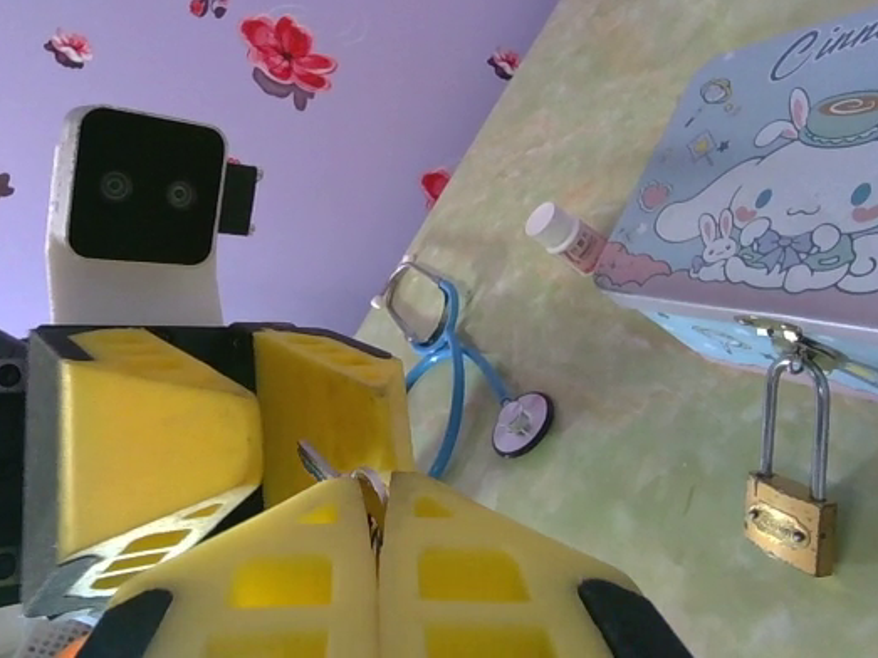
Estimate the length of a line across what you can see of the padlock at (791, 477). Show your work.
True size ~ 7.3 cm
Edge pixels: (791, 355), (791, 564)
Apparent size = 564 - 355 = 209 px
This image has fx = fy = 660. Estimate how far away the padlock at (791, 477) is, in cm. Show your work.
Distance from the camera = focal length * true size / apparent size = 660 * 7.3 / 209 = 23.1 cm
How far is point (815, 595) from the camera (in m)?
0.225
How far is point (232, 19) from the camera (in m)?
0.729
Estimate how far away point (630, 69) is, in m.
0.526
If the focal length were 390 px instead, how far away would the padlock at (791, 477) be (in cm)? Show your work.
Distance from the camera = focal length * true size / apparent size = 390 * 7.3 / 209 = 13.6 cm
